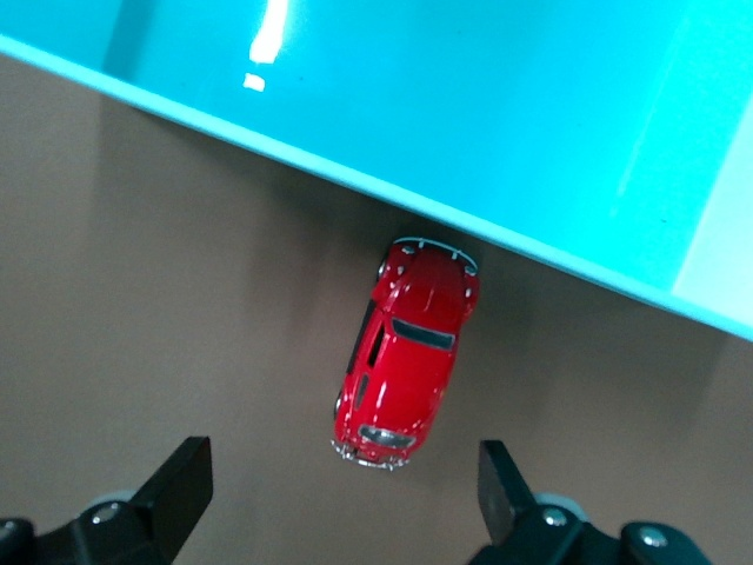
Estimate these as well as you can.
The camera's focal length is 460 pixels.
Prompt: If I wanted my jaws lined up with the red beetle toy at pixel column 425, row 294, how far would I slide sideways? (in centimetres)
Response: 3.3 to the right

Prompt: Before grasping, in my camera's picture, do I need to go up or down to point straight at the red beetle toy?
Response: up

Prompt: How much approach distance remains between the fingertips and the red beetle toy? (in centimetres)
Response: 5.3

